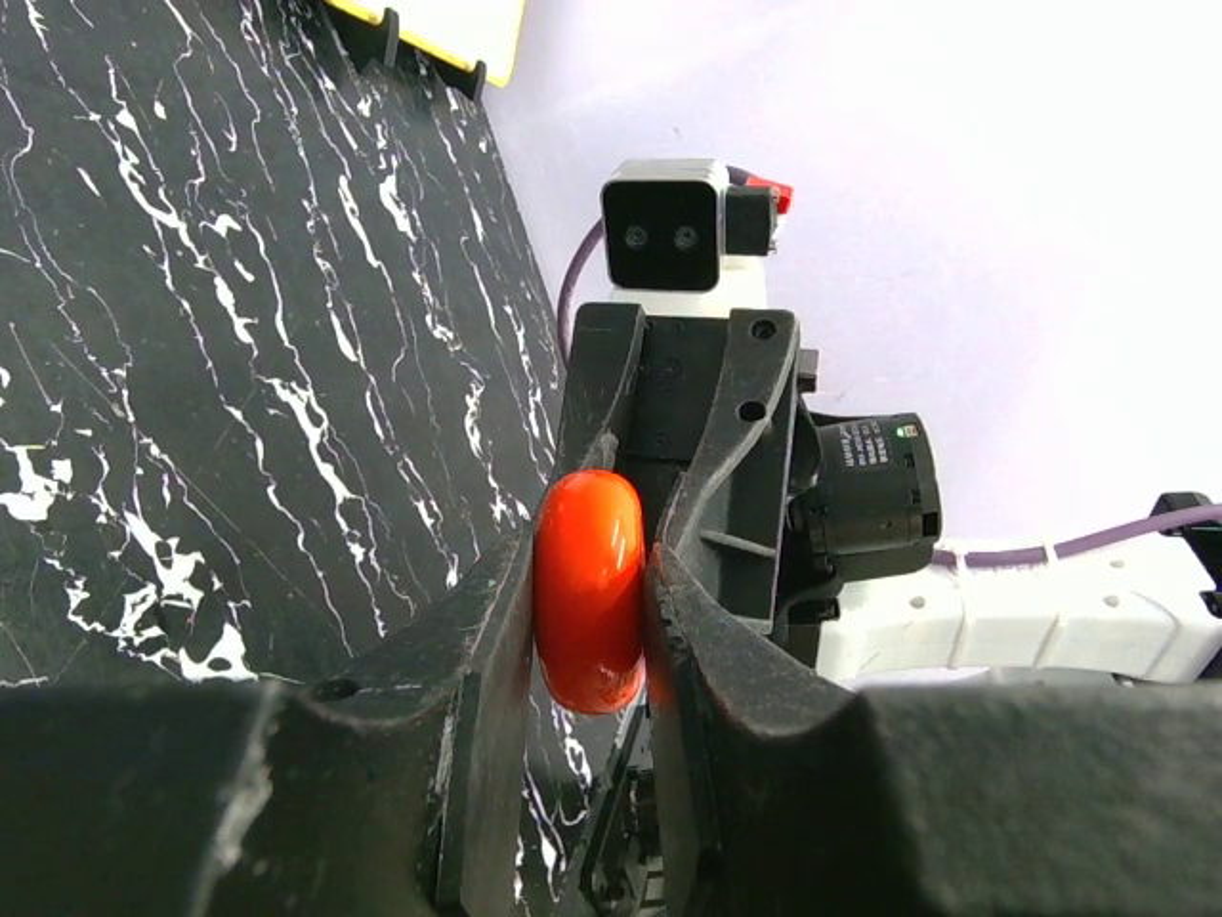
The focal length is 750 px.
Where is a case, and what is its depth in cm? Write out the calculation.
Position in the image: (589, 589)
Endpoints: (589, 470), (589, 713)
Apparent span = 713 - 470 = 243 px
Real span: about 4.6 cm
Distance from the camera = focal length * real span / apparent span = 750 * 4.6 / 243 = 14.2 cm
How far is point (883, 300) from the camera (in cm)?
67.3
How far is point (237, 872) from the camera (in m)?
0.034
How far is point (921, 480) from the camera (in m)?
0.293
